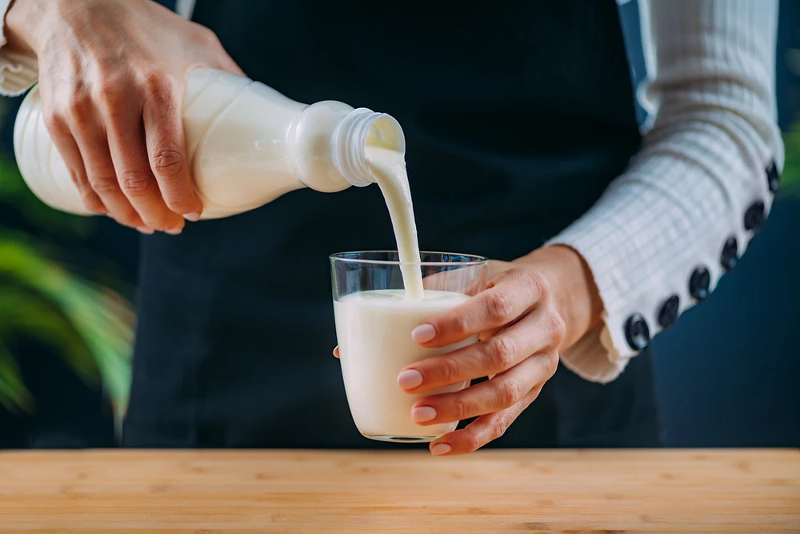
| max dimension of the glass rim | 80mm |
| the glass rim depth (from camera) | 619mm |
| the bottle neck grasp width | 36mm |
